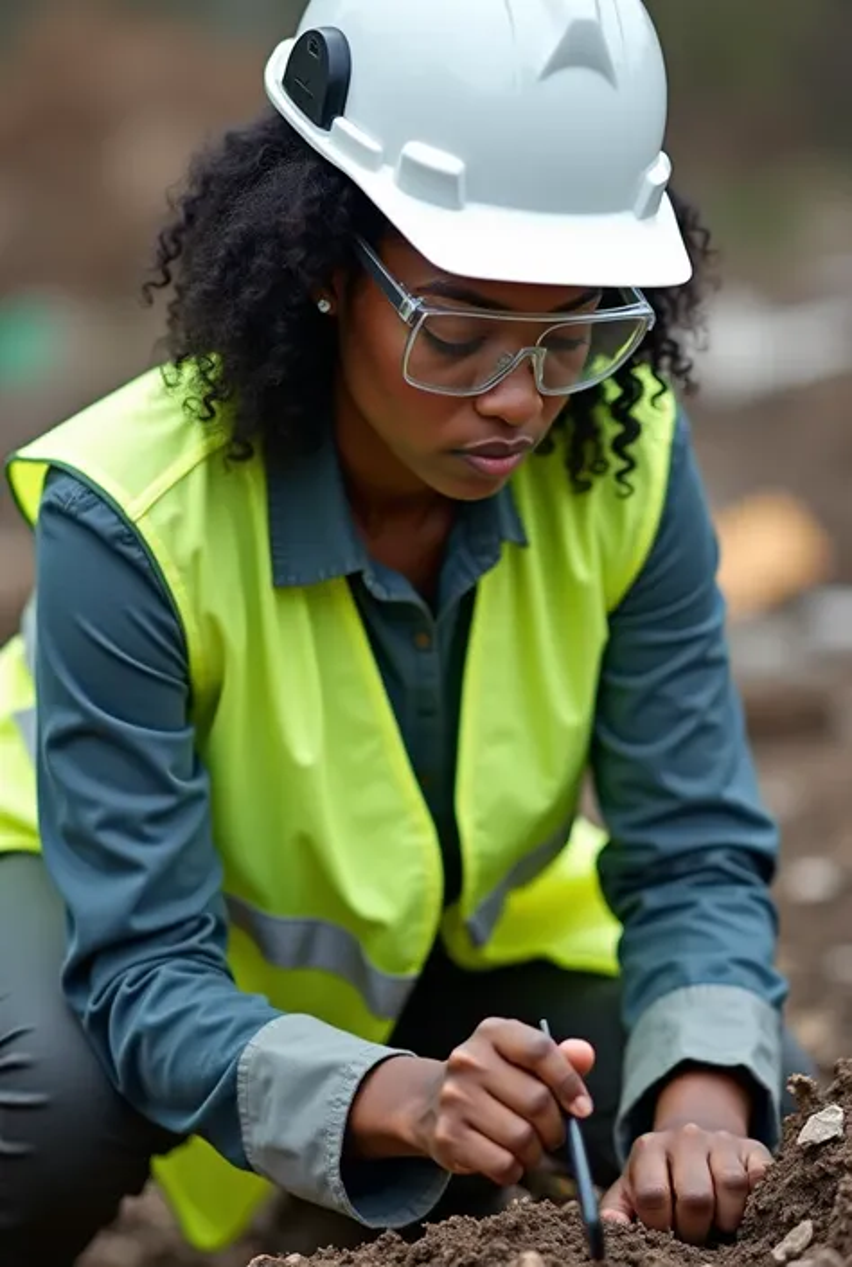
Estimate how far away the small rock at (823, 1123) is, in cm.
218.2
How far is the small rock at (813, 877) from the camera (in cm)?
449.6
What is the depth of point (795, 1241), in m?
2.06
